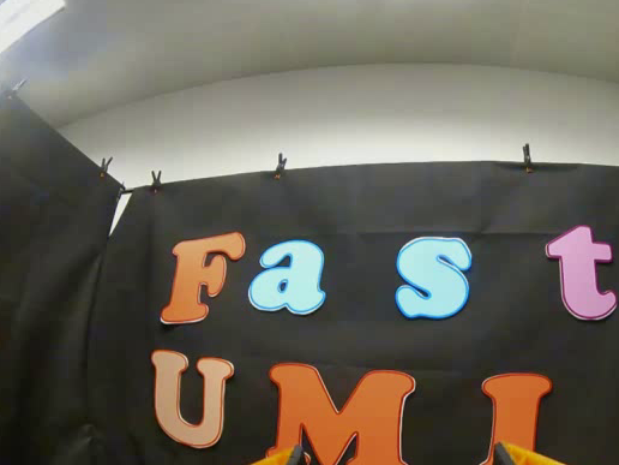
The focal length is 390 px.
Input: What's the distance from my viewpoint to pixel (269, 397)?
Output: 71.7 cm
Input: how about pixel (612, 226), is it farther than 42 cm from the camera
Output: Yes
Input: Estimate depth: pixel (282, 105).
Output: 198.4 cm
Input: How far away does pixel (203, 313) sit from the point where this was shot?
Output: 84.3 cm
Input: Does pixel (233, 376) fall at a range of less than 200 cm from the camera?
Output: Yes
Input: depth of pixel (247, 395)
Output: 73.0 cm
